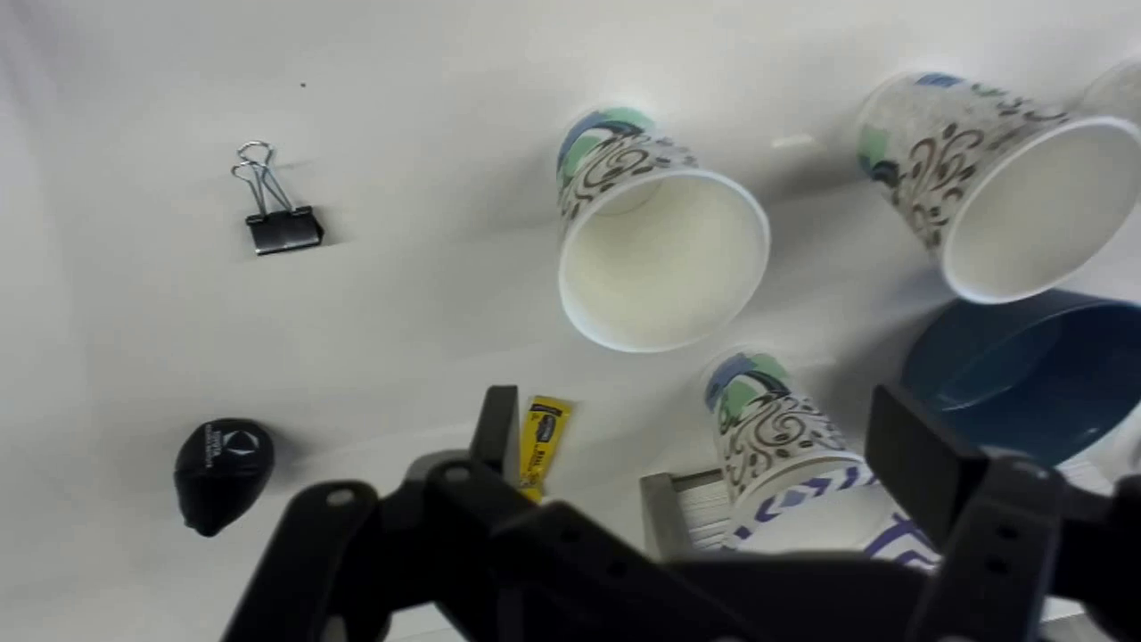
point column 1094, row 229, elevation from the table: 101 millimetres.
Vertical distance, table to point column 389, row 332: 0 millimetres.
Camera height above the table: 327 millimetres.
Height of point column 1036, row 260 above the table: 96 millimetres.
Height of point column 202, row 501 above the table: 52 millimetres.
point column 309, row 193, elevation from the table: 0 millimetres.
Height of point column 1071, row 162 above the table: 82 millimetres.
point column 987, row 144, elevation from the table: 94 millimetres.
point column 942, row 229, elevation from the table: 104 millimetres.
